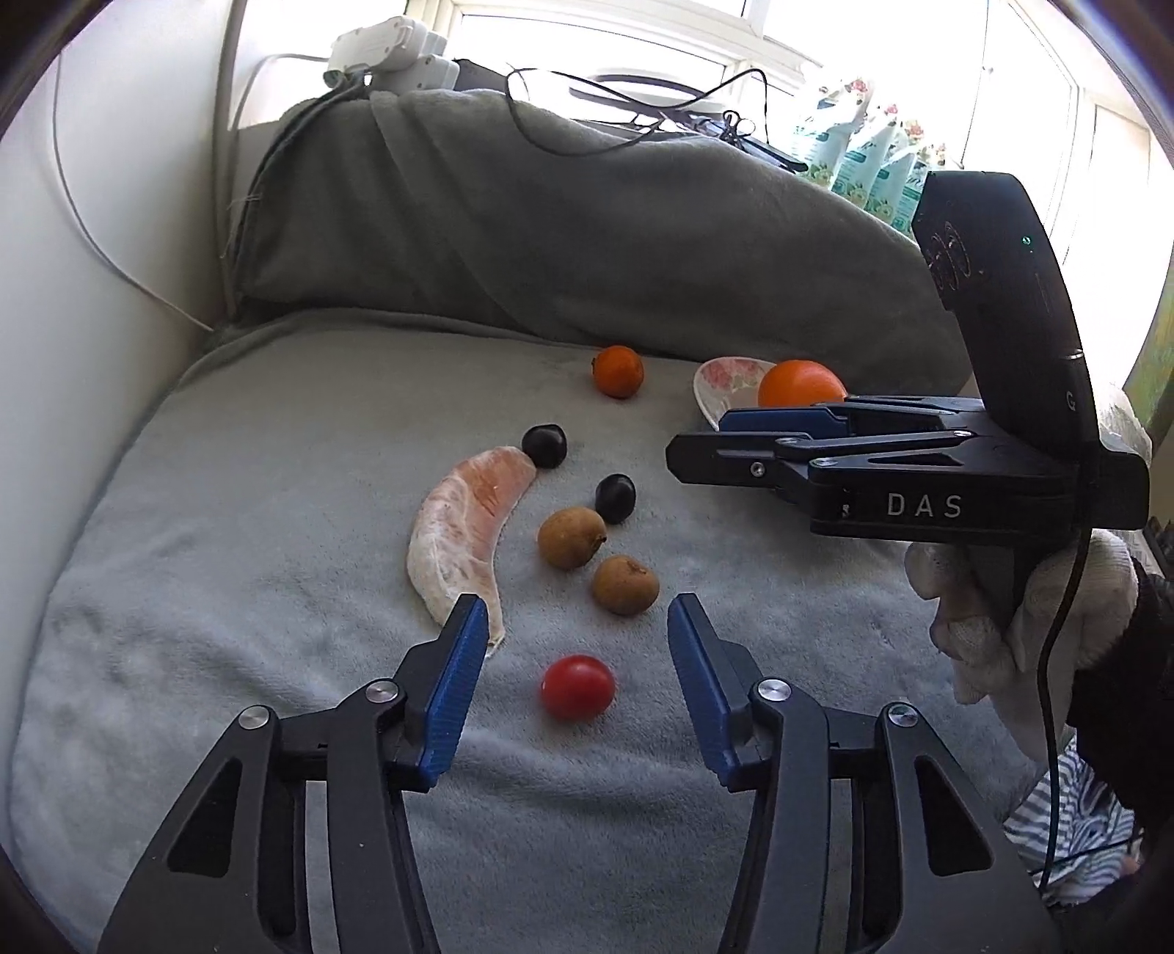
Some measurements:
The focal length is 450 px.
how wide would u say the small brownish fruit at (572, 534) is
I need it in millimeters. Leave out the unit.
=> 26
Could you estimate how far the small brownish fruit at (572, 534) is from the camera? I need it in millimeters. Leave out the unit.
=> 190
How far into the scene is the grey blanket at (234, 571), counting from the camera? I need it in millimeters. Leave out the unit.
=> 156
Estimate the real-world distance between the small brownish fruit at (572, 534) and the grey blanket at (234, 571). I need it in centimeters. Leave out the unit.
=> 15.6
